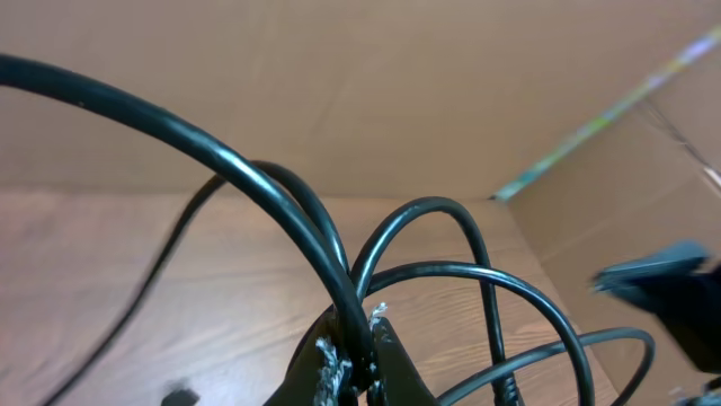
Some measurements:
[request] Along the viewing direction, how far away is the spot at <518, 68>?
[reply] Approx. 0.664 meters
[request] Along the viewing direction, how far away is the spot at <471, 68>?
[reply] Approx. 0.631 meters
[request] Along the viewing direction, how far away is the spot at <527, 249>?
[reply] Approx. 1.076 meters
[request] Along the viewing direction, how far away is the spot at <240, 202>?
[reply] Approx. 0.702 meters
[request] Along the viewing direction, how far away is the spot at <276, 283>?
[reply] Approx. 0.639 meters
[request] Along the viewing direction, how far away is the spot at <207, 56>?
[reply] Approx. 0.466 meters
